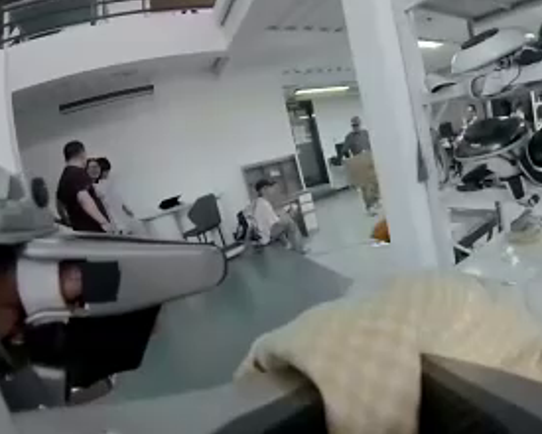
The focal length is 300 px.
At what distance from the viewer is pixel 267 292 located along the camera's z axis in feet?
8.158

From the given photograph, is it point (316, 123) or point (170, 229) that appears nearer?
point (170, 229)

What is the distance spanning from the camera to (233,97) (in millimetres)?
4449

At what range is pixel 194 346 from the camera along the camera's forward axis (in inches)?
78.57

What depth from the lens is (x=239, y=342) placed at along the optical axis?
1863mm

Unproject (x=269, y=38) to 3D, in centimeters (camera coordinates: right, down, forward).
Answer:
(-14.7, -212.6, 340.3)

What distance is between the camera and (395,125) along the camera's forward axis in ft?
3.708

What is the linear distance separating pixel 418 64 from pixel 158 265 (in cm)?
130.5

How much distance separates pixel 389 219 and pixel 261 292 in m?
1.473

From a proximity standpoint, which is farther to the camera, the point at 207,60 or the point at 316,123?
the point at 316,123

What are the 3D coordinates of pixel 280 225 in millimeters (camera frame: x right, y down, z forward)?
(117, 111, 3836)

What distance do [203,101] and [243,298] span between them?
2.999 m

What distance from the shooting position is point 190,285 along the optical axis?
169 millimetres

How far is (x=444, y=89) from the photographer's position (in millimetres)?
920

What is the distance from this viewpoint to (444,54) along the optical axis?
11.580ft

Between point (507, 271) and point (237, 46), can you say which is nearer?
point (507, 271)

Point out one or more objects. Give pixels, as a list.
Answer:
- cloth (379, 344)

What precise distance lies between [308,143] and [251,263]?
250.8 cm
